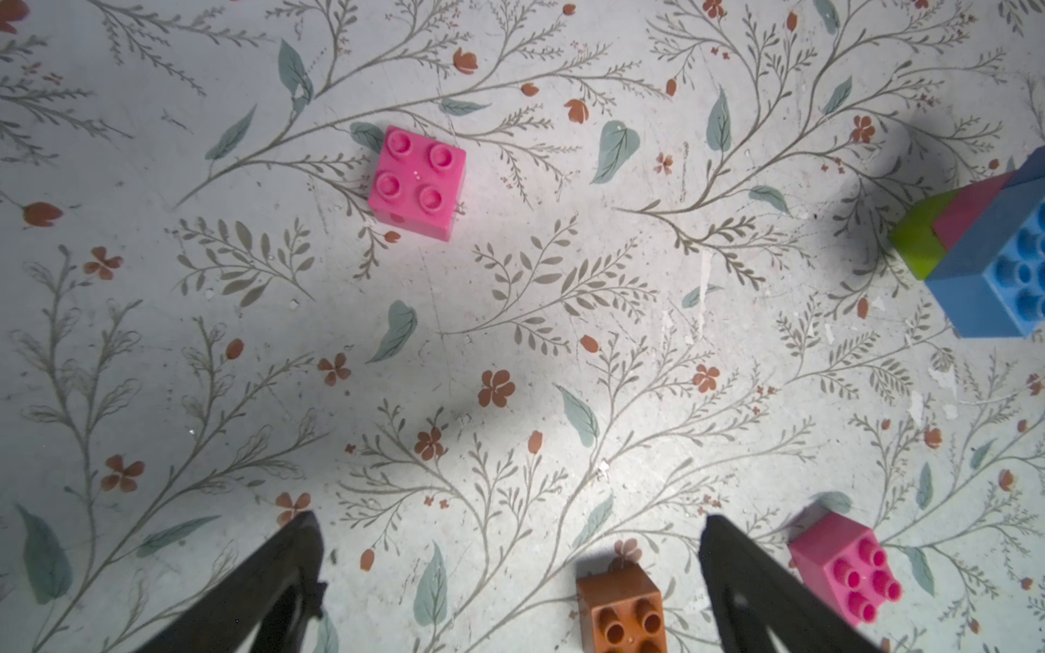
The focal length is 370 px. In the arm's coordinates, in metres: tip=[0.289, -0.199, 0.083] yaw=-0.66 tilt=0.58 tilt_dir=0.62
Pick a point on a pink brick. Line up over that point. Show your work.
Pink brick: pixel (419, 175)
Spot straight below the gripper: (495, 462)
Error right in the picture: about -0.032 m
Error up in the picture: about 0.109 m
Picture right, in the arm's axes = (cos(yaw), sin(yaw)) = (cos(-0.66), sin(-0.66)) = (0.790, -0.613)
Picture up, in the arm's axes = (-sin(yaw), cos(yaw)) = (0.613, 0.790)
Move = error right * picture right + error up * picture up = -0.032 * (0.790, -0.613) + 0.109 * (0.613, 0.790) = (0.042, 0.106) m
Target = tip + move = (0.289, -0.199) + (0.042, 0.106) = (0.331, -0.093) m
Distance to move = sqrt(0.042^2 + 0.106^2) = 0.114 m
Already lined up (within 0.02 m)? 0.114 >= 0.02, so no
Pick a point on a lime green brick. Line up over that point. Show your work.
Lime green brick: pixel (912, 236)
Spot straight below the gripper: (495, 462)
Error right in the picture: about 0.225 m
Error up in the picture: about 0.102 m
Picture right, in the arm's axes = (cos(yaw), sin(yaw)) = (cos(-0.66), sin(-0.66)) = (0.790, -0.613)
Picture up, in the arm's axes = (-sin(yaw), cos(yaw)) = (0.613, 0.790)
Move = error right * picture right + error up * picture up = 0.225 * (0.790, -0.613) + 0.102 * (0.613, 0.790) = (0.240, -0.057) m
Target = tip + move = (0.289, -0.199) + (0.240, -0.057) = (0.529, -0.256) m
Distance to move = sqrt(0.240^2 + (-0.057)^2) = 0.247 m
Already lined up (within 0.02 m)? 0.247 >= 0.02, so no
